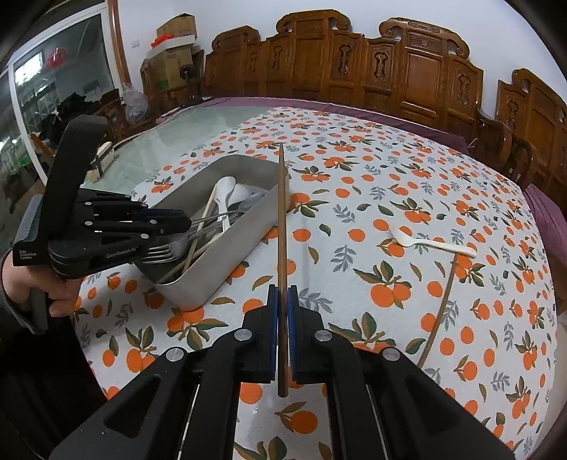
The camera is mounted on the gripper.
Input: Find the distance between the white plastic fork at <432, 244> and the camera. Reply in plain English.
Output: Depth: 8.9in.
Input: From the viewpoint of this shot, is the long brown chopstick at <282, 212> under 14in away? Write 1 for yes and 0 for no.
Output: 1
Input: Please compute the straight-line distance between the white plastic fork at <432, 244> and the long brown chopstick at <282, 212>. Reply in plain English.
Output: Just about 7.9in.
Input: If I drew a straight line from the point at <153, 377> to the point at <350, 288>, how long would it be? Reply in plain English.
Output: 7.5in or so.
